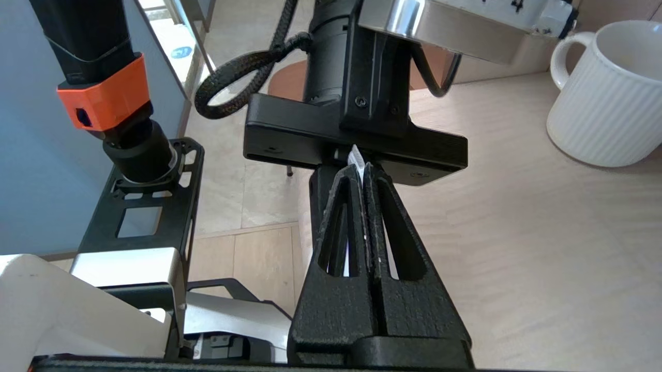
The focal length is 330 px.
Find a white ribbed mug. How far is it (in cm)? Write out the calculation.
Position in the image: (605, 97)
Edges: (604, 26), (604, 167)
Size in the image = 167 − 26 = 141 px
Actual size ≈ 12.3 cm
Depth = focal length × actual size ÷ size in the image = 330 × 12.3 ÷ 141 = 28.8 cm
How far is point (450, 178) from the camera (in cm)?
32.1
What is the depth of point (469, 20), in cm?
8.3
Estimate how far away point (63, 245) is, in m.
1.13
